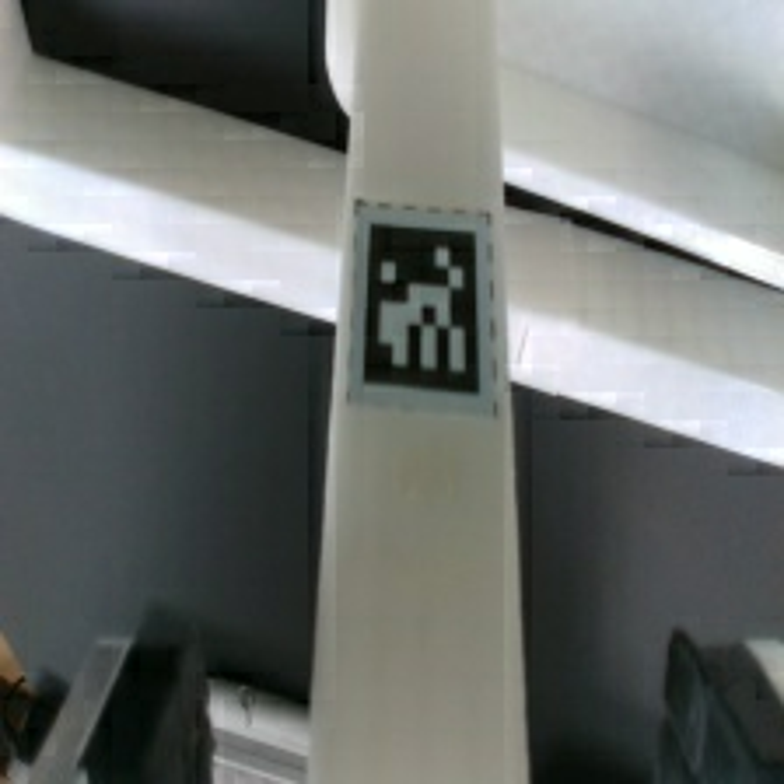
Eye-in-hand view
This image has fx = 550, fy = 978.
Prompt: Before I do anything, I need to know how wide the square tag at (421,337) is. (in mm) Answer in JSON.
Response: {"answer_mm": 26}

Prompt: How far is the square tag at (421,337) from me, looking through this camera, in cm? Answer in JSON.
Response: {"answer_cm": 10.3}

